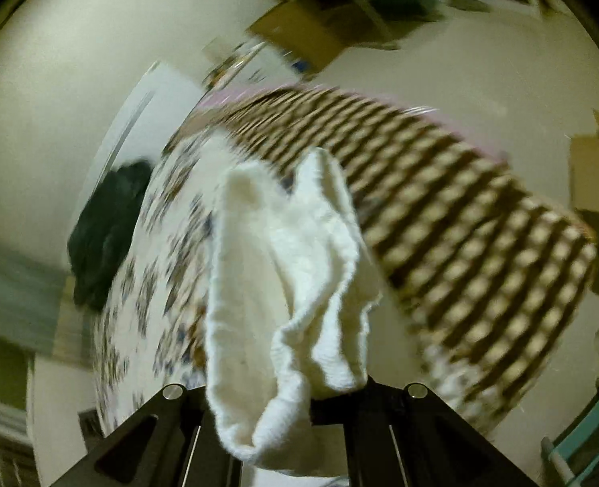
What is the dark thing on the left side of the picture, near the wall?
It looks like a dark, crumpled bundle of soft material, perhaps clothing.

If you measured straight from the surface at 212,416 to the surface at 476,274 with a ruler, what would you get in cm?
Roughly 12.8 cm

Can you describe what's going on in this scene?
A gripper with black jaws holds a piece of pale fabric above what looks like a bed with patterned and checkered covers. The view is tilted, with a pale floor and some cardboard-coloured boxes in the background. A dark bundle sits off to one side near the wall.

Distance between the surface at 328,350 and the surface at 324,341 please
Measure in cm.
Roughly 0.4 cm

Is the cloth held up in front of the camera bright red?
No, that cloth is white or cream.

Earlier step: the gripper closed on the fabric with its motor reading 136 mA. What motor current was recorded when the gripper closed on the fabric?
136 mA

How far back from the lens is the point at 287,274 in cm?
Roughly 10.3 cm

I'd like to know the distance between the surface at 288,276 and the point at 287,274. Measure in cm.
Roughly 0.1 cm

